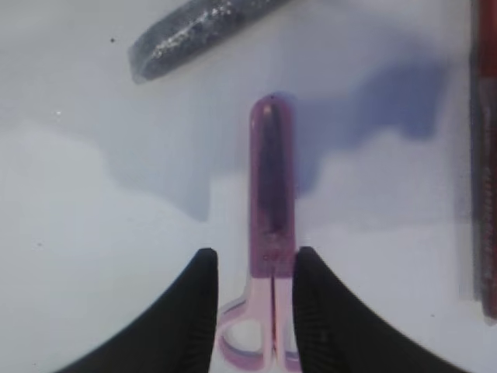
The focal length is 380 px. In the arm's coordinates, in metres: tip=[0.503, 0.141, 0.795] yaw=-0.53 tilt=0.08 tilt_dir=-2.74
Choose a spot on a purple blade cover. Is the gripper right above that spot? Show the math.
Purple blade cover: at (272, 217)
Spot straight below the gripper: (258, 226)
Gap right in the image ≈ 0.004 m
Gap up in the image ≈ 0.005 m
Image right, in the arm's axes = (cos(yaw), sin(yaw)) = (cos(-0.53), sin(-0.53)) = (0.863, -0.506)
Image up, in the arm's axes = (-sin(yaw), cos(yaw)) = (0.506, 0.863)
Move = gap right · image right + gap up · image up = 0.004 · (0.863, -0.506) + 0.005 · (0.506, 0.863) = (0.006, 0.002) m
Target = tip + move = (0.503, 0.141) + (0.006, 0.002) = (0.509, 0.143) m
Length of the move = √(0.006² + 0.002²) = 0.006 m
Lined up (within 0.02 m)? 0.006 < 0.02, so yes
